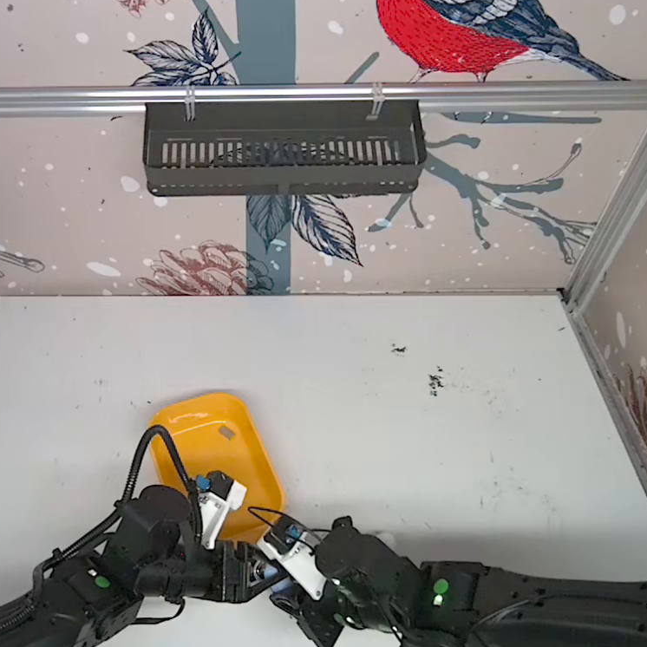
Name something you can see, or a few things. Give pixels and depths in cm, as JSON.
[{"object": "black hanging wire basket", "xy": [281, 148], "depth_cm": 105.8}]
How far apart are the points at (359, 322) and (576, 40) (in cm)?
56.0
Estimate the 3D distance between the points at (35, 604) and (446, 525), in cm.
60.8
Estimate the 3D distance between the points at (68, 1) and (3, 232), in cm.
44.6
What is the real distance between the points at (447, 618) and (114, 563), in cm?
33.7
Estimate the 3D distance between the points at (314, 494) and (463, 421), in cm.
29.8
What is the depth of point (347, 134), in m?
0.965
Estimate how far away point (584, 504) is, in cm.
95.6
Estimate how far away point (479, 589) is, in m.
0.579
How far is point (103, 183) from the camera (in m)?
1.086
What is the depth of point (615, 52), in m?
0.906
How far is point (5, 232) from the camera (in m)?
1.167
